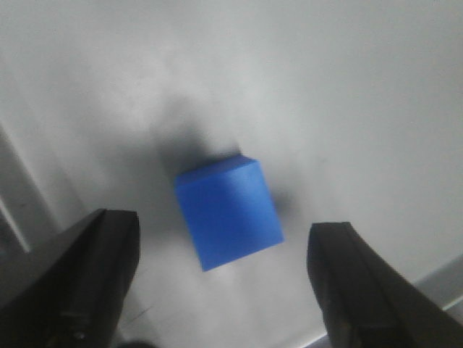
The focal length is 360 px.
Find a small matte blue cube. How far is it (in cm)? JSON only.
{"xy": [224, 199], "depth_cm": 14.3}
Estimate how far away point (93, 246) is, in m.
0.099
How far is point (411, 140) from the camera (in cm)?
19.4
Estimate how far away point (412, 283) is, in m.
0.202
